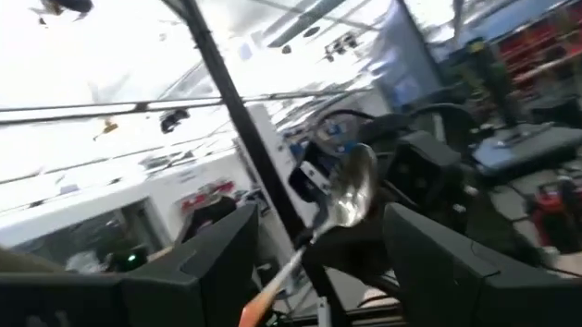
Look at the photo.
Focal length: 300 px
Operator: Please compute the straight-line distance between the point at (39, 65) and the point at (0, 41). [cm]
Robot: Estimated: 30.3 cm.
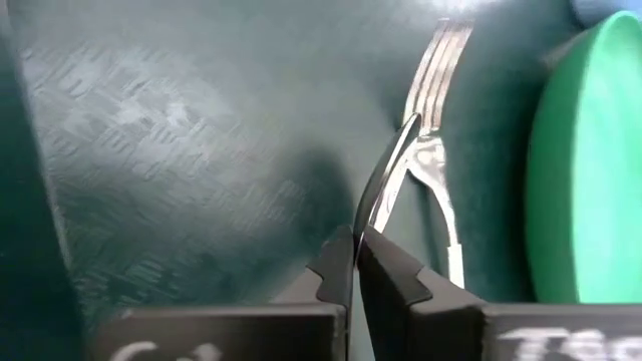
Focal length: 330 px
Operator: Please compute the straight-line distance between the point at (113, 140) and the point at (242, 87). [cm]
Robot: Estimated: 4.0 cm.
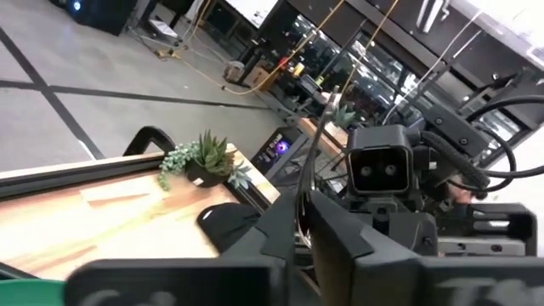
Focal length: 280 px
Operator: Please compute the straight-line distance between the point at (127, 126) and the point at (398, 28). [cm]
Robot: Estimated: 360.4 cm.
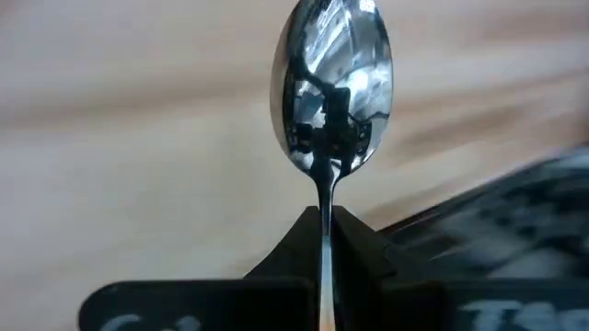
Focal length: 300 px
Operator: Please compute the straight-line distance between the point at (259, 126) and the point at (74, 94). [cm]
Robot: Estimated: 8.5 cm.
